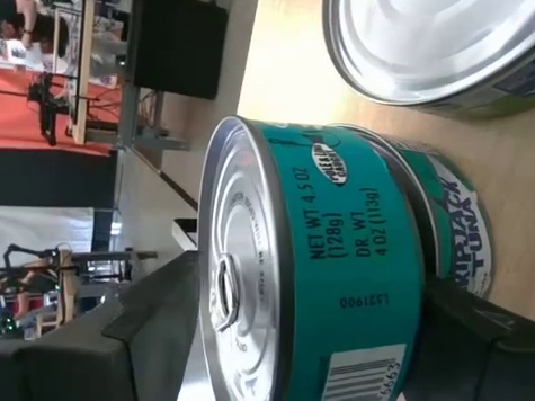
My fingers reach the teal tin near [456, 239] once I move four centimetres right, one centimetre up and one centimetre back.
